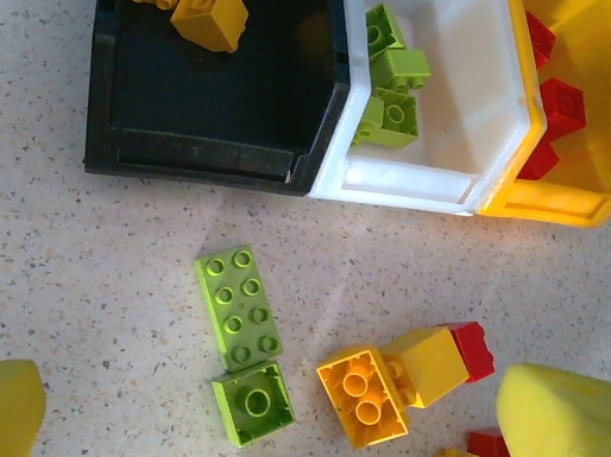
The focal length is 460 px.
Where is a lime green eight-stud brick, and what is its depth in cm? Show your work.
Pixel: (239, 306)
Edge pixels: (210, 316), (267, 299)
Apparent size = √((267 − 210)² + (316 − 299)²) = 59 px
True size ≈ 3.3 cm
Depth = focal length × true size / apparent size = 460 × 3.3 / 59 = 25.7 cm
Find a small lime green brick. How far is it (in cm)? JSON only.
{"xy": [253, 404], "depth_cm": 23.3}
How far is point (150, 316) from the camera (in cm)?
24.3
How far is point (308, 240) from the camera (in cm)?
28.7
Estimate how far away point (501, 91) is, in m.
0.277
